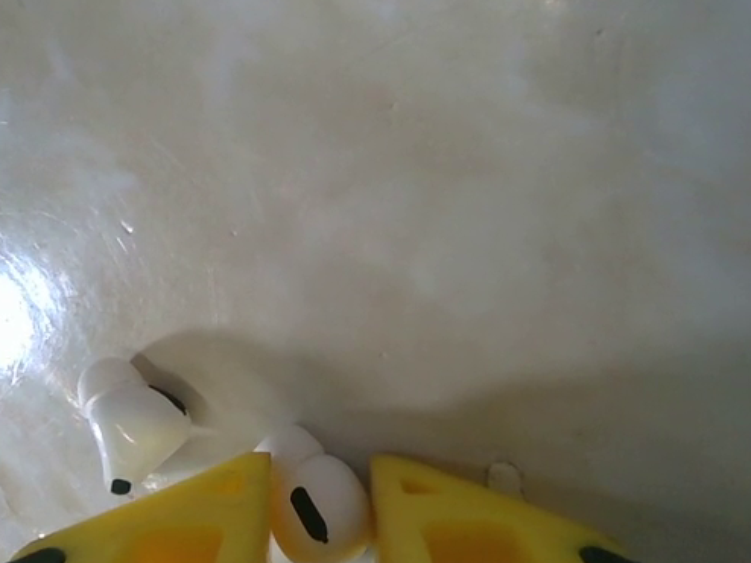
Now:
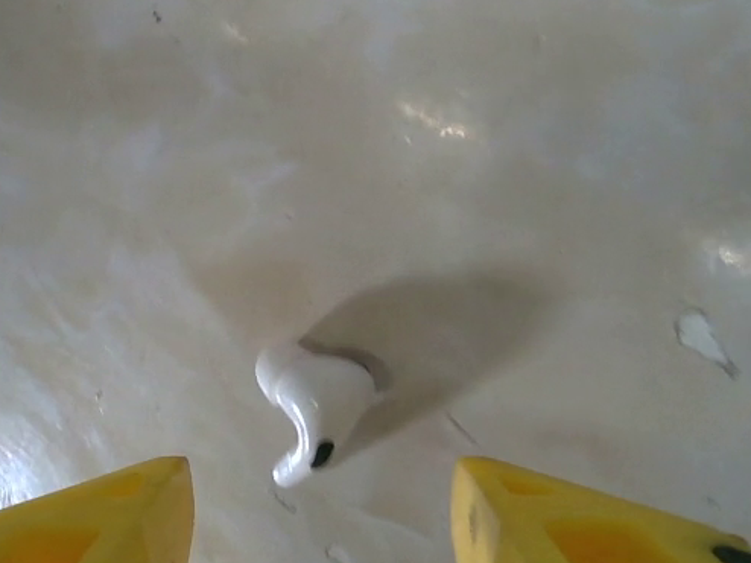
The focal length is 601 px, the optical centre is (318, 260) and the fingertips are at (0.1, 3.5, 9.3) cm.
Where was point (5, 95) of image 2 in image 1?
out of view
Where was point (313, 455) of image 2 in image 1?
[110, 485]
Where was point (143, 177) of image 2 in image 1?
out of view
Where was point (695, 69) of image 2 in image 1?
[561, 200]
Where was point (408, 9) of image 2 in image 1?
[250, 29]
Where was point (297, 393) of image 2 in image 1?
[104, 424]
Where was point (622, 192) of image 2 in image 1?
[455, 316]
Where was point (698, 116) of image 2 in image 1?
[554, 258]
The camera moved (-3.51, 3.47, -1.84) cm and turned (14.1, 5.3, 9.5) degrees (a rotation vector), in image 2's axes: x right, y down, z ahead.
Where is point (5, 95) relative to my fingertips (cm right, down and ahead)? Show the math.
Match in image 1: out of view, so can't triangulate
Estimated depth ≈ 13.7 cm
Right of the camera = (x - centre x) · depth / focal length = (5 - 318) · 13.7 / 601 = -7.1 cm
Down from the camera = (y - centre y) · depth / focal length = (95 - 260) · 13.7 / 601 = -3.8 cm
From the fingertips = (right, down, depth) - fingertips = (-7.1, -3.8, 13.7) - (0.1, 3.5, 9.3) = (-7.2, -7.3, 4.4) cm
Between the fingers? no
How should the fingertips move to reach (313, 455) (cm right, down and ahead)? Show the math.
Match in image 1: (110, 485)
Lens distortion: small
Without the rotation = (110, 485) rotated by (-14.1, -5.3, -9.5) degrees = (71, 733)
Shift in y = 733 - 455 = 278 px
Pixels from centre = 733 - 260 = 473 px
Depth = (focal length · move down - pixels from centre · move ahead) / shift = (601 · 3.47 - 473 · (-1.84)) / 278 = (2085.47 - (-870.32)) / 278 = 2955.79 / 278 = 10.6 cm
Right of the camera = (x - centre x) · depth / focal length = (313 - 318) · 10.6 / 601 = -0.1 cm
Down from the camera = (y - centre y) · depth / focal length = (455 - 260) · 10.6 / 601 = 3.4 cm
From the fingertips = (right, down, depth) - fingertips = (-0.1, 3.4, 10.6) - (0.1, 3.5, 9.3) = (-0.2, -0.1, 1.3) cm
Between the fingers? maybe
